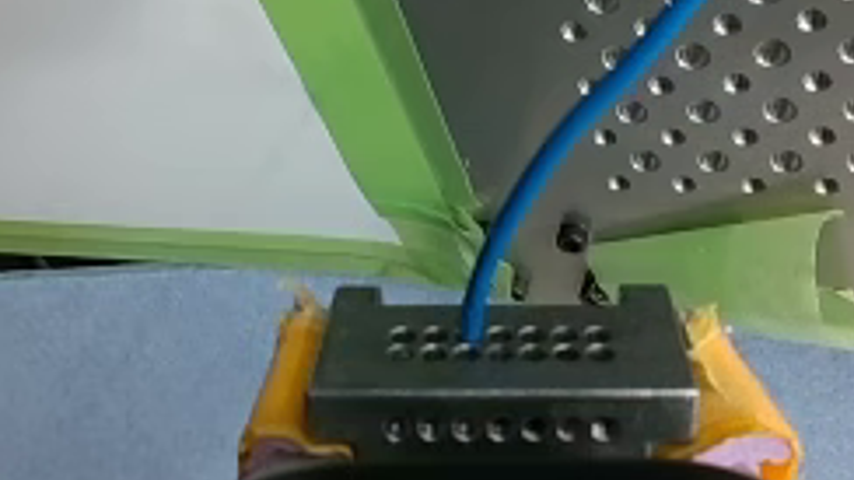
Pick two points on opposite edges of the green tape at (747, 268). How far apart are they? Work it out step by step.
Real span ≈ 7.5 cm
Edge pixels: (603, 282), (834, 282)
Span in pixels = 834 - 603 = 231 px
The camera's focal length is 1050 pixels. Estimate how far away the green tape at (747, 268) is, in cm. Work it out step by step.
Depth = focal length · real span / span in pixels = 1050 · 7.5 / 231 = 34.1 cm
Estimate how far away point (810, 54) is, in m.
0.269
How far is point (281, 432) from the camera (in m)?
0.126
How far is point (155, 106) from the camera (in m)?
0.372
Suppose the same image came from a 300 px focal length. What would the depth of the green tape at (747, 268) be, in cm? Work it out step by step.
Depth = focal length · real span / span in pixels = 300 · 7.5 / 231 = 9.7 cm
